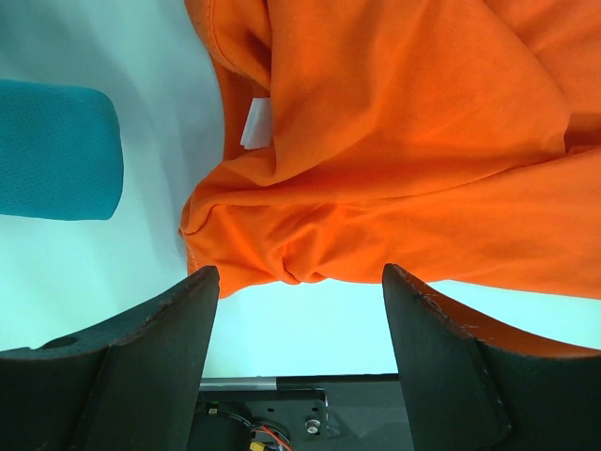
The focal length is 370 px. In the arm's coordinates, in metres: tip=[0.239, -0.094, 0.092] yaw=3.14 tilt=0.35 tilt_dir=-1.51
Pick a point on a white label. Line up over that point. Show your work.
White label: pixel (257, 133)
Going straight down, the gripper lands at: (302, 207)
Offset right in the image ~ -0.023 m
Offset up in the image ~ 0.038 m
Image right, in the arm's axes = (cos(yaw), sin(yaw)) = (cos(3.14), sin(3.14)) = (-1.000, 0.002)
Image up, in the arm's axes = (-sin(yaw), cos(yaw)) = (-0.002, -1.000)
Move = offset right * image right + offset up * image up = -0.023 * (-1.000, 0.002) + 0.038 * (-0.002, -1.000) = (0.023, -0.038) m
Target = tip + move = (0.239, -0.094) + (0.023, -0.038) = (0.262, -0.132) m
Distance to move = sqrt(0.023**2 + (-0.038)**2) = 0.044 m
Lined up to begin with (within 0.02 m)? 0.044 >= 0.02, so no
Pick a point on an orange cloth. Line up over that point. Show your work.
Orange cloth: pixel (435, 150)
Going straight down, the gripper lands at: (302, 207)
Offset right in the image ~ 0.069 m
Offset up in the image ~ 0.028 m
Image right, in the arm's axes = (cos(yaw), sin(yaw)) = (cos(3.14), sin(3.14)) = (-1.000, 0.002)
Image up, in the arm's axes = (-sin(yaw), cos(yaw)) = (-0.002, -1.000)
Move = offset right * image right + offset up * image up = 0.069 * (-1.000, 0.002) + 0.028 * (-0.002, -1.000) = (-0.069, -0.028) m
Target = tip + move = (0.239, -0.094) + (-0.069, -0.028) = (0.170, -0.122) m
Distance to move = sqrt((-0.069)**2 + (-0.028)**2) = 0.074 m
Lined up to begin with (within 0.02 m)? 0.074 >= 0.02, so no
